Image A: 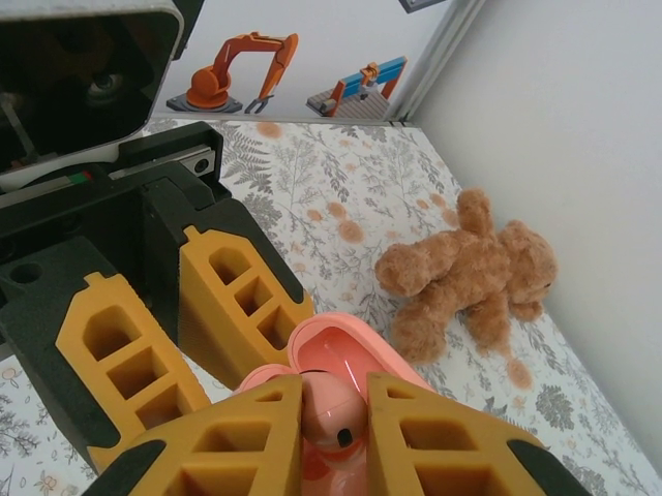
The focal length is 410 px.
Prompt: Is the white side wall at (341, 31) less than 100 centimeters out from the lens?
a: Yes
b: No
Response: a: Yes

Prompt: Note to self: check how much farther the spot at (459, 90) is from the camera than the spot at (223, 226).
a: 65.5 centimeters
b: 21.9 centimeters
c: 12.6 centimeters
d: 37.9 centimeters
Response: a: 65.5 centimeters

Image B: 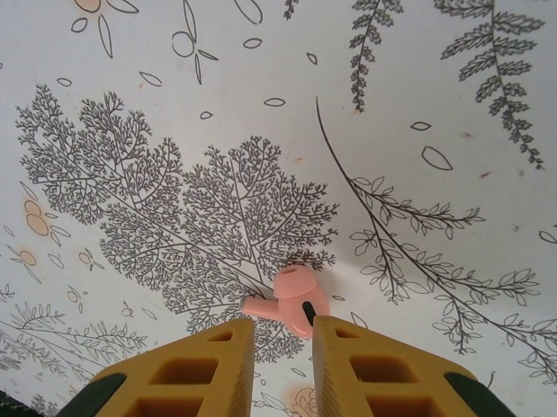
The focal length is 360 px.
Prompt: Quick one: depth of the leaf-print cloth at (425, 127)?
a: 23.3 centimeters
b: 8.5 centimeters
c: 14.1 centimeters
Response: b: 8.5 centimeters

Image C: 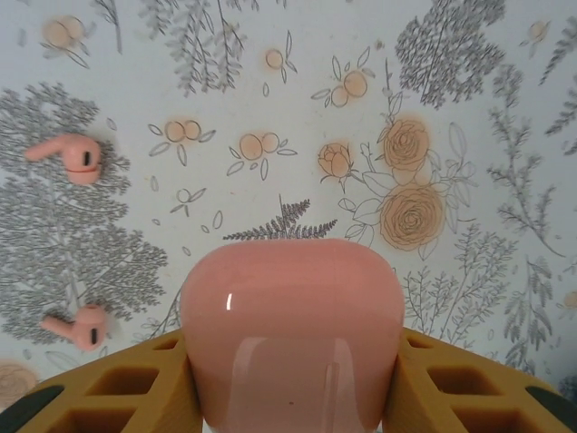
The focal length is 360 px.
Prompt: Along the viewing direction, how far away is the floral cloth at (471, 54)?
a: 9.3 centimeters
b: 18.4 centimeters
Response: b: 18.4 centimeters

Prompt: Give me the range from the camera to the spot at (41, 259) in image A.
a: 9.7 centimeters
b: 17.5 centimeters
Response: a: 9.7 centimeters

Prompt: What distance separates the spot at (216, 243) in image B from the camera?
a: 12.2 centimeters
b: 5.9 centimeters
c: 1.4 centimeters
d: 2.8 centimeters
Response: a: 12.2 centimeters

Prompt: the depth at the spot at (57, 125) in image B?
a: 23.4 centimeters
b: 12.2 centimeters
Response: b: 12.2 centimeters

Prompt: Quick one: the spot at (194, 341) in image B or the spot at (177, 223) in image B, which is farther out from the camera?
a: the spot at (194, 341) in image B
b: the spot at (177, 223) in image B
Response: b: the spot at (177, 223) in image B

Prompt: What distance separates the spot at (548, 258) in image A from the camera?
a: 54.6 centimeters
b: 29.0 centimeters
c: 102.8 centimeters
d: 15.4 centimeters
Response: a: 54.6 centimeters

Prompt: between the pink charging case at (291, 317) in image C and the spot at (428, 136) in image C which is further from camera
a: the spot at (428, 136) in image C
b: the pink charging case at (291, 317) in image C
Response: a: the spot at (428, 136) in image C

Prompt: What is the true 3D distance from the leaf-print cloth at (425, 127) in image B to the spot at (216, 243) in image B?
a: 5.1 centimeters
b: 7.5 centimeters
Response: b: 7.5 centimeters

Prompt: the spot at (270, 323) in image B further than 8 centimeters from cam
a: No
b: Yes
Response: b: Yes

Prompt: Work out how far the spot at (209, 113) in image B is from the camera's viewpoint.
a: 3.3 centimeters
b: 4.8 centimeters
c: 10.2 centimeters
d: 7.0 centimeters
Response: c: 10.2 centimeters

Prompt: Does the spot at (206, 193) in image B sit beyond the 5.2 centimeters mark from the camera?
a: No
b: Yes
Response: b: Yes

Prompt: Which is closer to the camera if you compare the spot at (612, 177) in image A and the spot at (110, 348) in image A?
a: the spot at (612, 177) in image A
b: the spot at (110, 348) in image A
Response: b: the spot at (110, 348) in image A

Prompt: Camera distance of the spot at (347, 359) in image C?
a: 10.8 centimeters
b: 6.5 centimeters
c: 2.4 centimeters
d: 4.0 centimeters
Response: b: 6.5 centimeters

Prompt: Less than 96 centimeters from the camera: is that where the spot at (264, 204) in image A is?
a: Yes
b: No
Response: a: Yes

